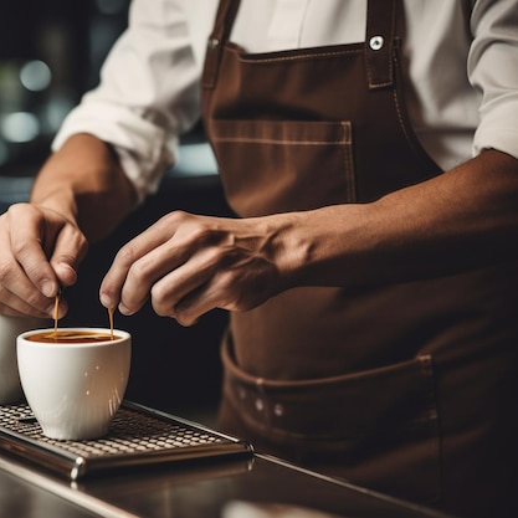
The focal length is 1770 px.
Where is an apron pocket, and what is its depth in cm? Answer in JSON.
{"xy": [347, 425], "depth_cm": 152.2}
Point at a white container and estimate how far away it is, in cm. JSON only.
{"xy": [75, 381], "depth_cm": 122.8}
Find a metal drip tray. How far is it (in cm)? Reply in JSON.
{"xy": [20, 422], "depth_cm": 127.8}
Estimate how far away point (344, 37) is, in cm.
150.8
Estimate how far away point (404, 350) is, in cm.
150.7
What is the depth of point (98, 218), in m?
1.618
